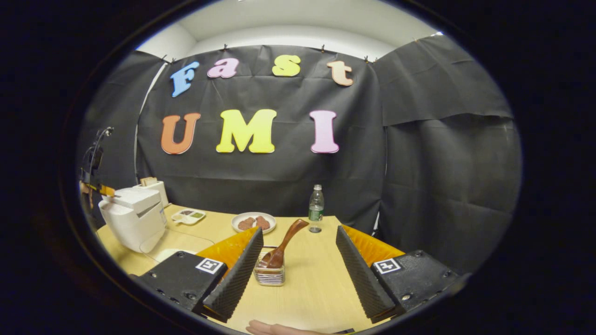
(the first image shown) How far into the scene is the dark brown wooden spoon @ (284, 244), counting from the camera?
approx. 12.5 in
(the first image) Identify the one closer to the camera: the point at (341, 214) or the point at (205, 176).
the point at (205, 176)
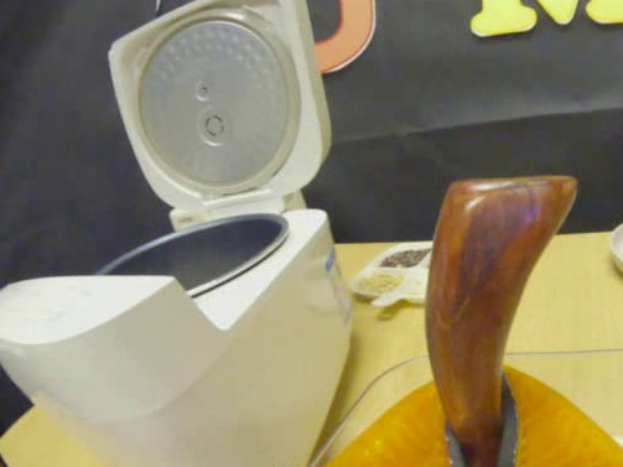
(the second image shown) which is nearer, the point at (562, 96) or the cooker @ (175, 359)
the cooker @ (175, 359)
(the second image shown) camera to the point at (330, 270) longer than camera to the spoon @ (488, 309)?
yes
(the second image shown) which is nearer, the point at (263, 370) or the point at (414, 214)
the point at (263, 370)
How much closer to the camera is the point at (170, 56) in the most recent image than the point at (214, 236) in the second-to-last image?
5.3 in
